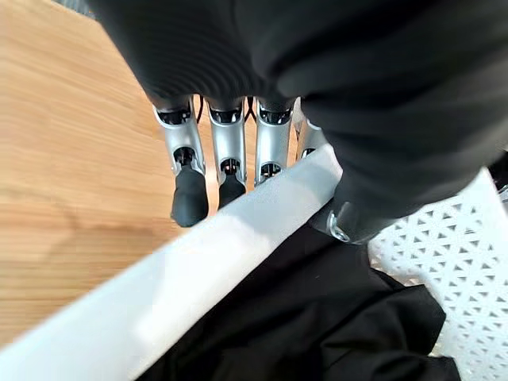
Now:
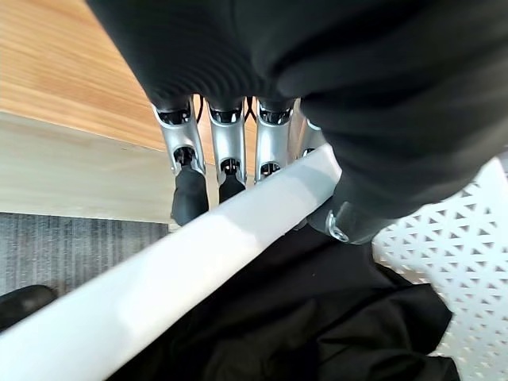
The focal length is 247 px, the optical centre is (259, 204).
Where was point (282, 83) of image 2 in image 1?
on the gripper
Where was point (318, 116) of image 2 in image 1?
on the gripper
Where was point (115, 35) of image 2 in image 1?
on the gripper
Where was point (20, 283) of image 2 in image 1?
out of view
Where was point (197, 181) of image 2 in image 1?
on the gripper
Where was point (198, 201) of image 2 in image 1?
on the gripper
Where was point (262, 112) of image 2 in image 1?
on the gripper
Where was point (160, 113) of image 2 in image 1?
on the gripper
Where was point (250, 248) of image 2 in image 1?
moved
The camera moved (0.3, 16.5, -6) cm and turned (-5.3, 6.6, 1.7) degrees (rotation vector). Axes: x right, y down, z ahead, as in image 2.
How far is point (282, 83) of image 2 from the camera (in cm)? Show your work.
Same point in image 1: it moves with the camera, so can't triangulate
Depth ≈ 6.0 cm
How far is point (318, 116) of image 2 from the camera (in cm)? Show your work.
Same point in image 1: it moves with the camera, so can't triangulate
Depth ≈ 6.1 cm
